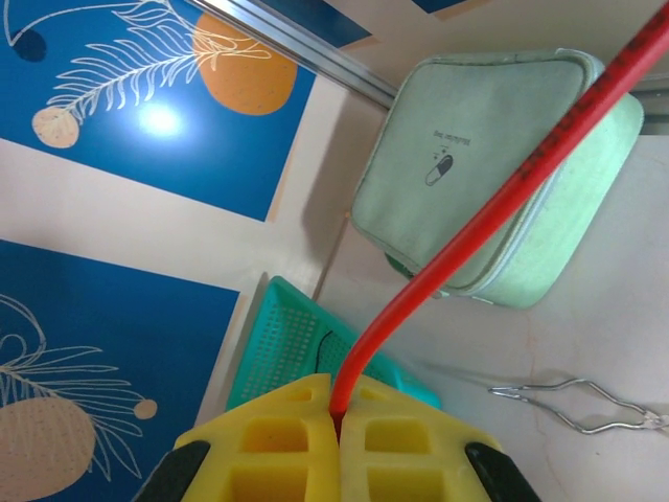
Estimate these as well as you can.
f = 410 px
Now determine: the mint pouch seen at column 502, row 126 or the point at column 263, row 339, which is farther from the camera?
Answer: The point at column 263, row 339
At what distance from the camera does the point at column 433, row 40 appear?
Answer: 19 in
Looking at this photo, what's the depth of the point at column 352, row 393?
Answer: 3 in
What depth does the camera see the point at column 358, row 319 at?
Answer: 25 in
